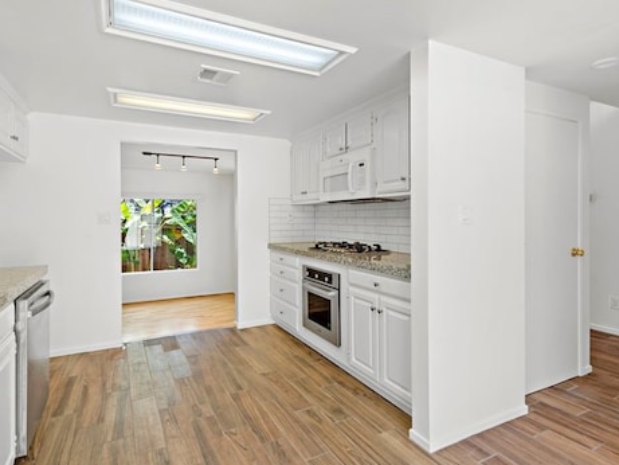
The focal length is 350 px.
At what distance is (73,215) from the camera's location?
3.11 metres

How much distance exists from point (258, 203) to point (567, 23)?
3069 mm

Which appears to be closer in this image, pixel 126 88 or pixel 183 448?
pixel 183 448

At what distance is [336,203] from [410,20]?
2.51 meters

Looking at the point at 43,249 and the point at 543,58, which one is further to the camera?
the point at 43,249

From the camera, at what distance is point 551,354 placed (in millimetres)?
2823

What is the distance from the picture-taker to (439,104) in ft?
6.53

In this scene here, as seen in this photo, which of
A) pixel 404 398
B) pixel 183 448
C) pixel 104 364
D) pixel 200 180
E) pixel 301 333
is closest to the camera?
pixel 183 448

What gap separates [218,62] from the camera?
2100 mm

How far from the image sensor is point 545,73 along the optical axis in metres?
2.47

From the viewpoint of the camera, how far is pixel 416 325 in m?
2.08

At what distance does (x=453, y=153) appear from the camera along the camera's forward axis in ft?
6.75

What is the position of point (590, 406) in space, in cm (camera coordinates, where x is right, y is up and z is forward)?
(186, -116, 256)

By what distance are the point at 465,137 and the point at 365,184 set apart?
1.02 meters

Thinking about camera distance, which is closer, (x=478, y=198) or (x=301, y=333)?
(x=478, y=198)

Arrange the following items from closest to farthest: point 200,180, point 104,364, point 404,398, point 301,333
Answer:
point 404,398 → point 104,364 → point 301,333 → point 200,180

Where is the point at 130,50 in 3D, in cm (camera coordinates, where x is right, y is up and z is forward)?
(-104, 106, 188)

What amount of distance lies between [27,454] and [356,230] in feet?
10.4

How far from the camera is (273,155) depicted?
13.8 ft

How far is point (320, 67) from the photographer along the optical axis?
231 centimetres

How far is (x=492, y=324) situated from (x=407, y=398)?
27.6 inches

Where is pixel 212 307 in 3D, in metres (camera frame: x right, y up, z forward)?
(-1.48, -1.11, 5.12)

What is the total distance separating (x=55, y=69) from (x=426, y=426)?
313 centimetres
